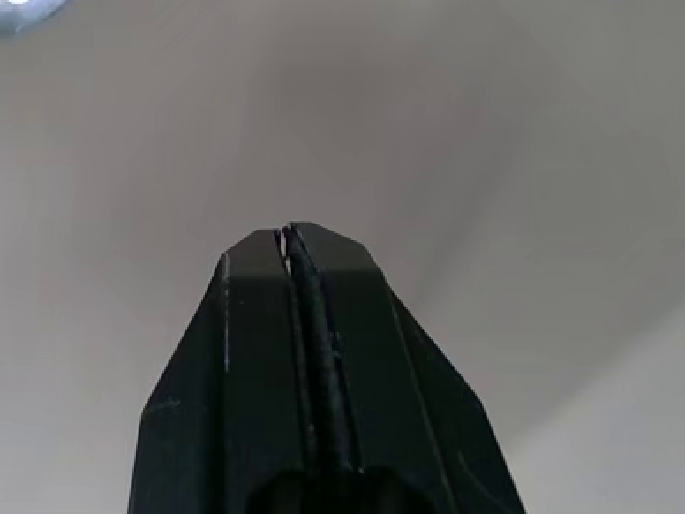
How far is point <405, 37> from where the picture was taken?
177 mm
Who's closer to the camera, point <136, 513> or point <618, 403>?
point <136, 513>
From where this photo was taken, how far away is point <350, 343>?
68 mm
Straight-line distance, point <136, 513> to point <316, 364>?
21 mm
distance camera point <375, 467>
59 mm
Point <618, 403> and point <350, 343>: distance?
104 mm
